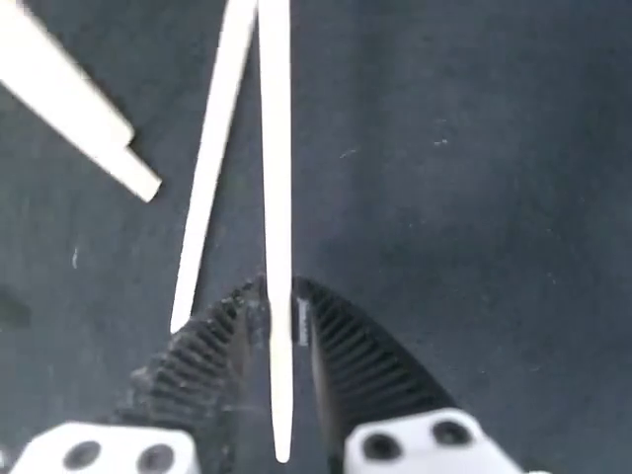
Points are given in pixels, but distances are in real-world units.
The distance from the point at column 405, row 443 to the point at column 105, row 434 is fifty millimetres.
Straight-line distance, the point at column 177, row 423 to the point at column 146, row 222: seventy-five millimetres.
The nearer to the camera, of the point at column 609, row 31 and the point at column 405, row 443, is the point at column 405, row 443.
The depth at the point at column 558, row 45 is one hundred thirty millimetres.
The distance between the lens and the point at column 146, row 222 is one hundred forty millimetres.
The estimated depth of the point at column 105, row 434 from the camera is seventy-five millimetres.
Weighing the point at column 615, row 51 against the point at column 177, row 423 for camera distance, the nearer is the point at column 177, row 423.
